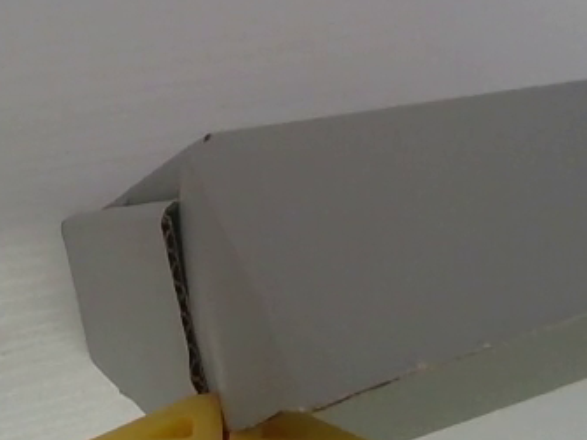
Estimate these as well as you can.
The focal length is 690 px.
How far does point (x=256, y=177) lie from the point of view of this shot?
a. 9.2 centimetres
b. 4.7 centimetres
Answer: a
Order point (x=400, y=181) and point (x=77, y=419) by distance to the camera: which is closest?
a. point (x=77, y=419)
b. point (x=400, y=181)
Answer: b
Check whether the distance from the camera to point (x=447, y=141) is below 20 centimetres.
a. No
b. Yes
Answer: b
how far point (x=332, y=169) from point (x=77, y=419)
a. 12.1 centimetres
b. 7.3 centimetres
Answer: a
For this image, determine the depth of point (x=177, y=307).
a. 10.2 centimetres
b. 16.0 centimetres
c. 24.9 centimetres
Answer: a
